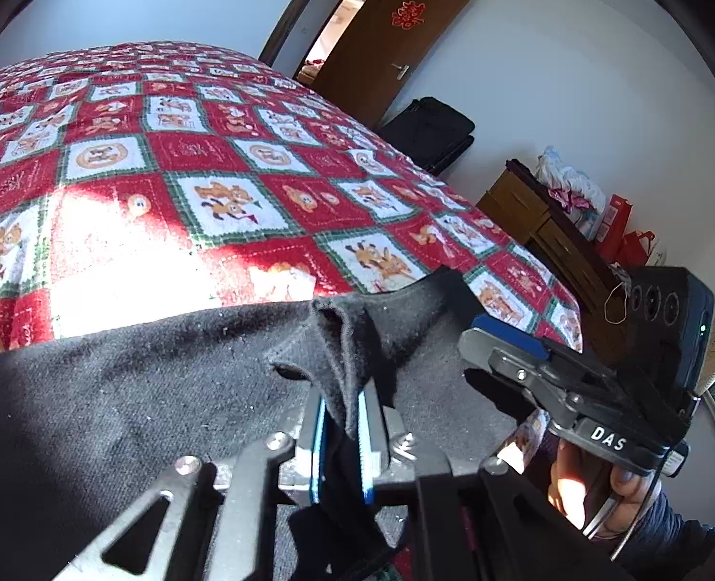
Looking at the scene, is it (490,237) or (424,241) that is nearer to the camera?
(424,241)

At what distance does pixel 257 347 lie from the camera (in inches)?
5.32

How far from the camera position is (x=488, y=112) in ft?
5.621

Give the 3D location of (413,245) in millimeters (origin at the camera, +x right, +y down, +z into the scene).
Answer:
(58, -47, 299)

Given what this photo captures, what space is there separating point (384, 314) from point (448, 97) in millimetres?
2380

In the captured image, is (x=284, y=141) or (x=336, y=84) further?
(x=336, y=84)

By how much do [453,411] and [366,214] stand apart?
218 millimetres

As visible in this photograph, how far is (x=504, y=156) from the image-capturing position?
174.3cm

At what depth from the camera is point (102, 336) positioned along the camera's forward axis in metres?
0.089

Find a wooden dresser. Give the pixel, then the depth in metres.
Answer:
(548, 237), 1.216 metres

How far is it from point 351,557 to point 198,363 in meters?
0.110

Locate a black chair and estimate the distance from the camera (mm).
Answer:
(428, 132), 1899 mm

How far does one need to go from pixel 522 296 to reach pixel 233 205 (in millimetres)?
314

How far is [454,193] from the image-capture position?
566 mm

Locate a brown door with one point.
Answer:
(389, 50)

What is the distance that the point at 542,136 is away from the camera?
1.515 meters

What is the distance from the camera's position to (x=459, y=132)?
5.986 ft

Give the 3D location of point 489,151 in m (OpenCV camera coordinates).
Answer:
(0.958, -1.012, 1.807)

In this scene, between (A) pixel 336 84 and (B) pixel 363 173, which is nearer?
(B) pixel 363 173

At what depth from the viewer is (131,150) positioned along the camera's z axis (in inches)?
7.44
